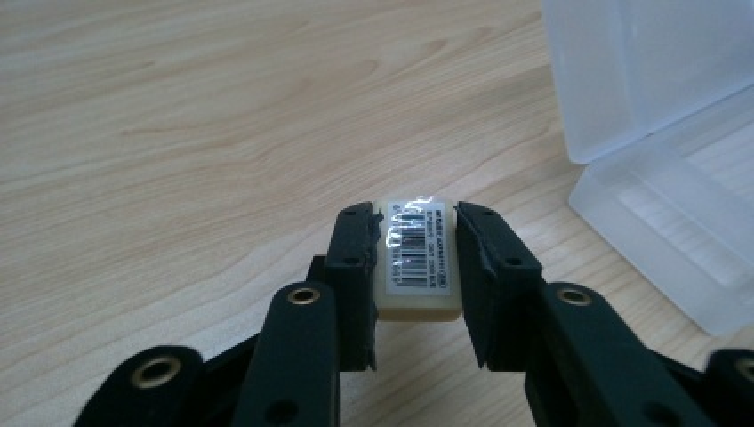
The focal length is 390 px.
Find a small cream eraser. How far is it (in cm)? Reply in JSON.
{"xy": [417, 281], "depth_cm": 8.5}
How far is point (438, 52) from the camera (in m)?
0.24
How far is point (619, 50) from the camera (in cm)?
15.6
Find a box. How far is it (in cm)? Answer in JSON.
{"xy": [653, 57], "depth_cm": 16.7}
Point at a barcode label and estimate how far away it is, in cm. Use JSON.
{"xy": [415, 239], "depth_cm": 9.2}
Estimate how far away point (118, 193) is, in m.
0.17
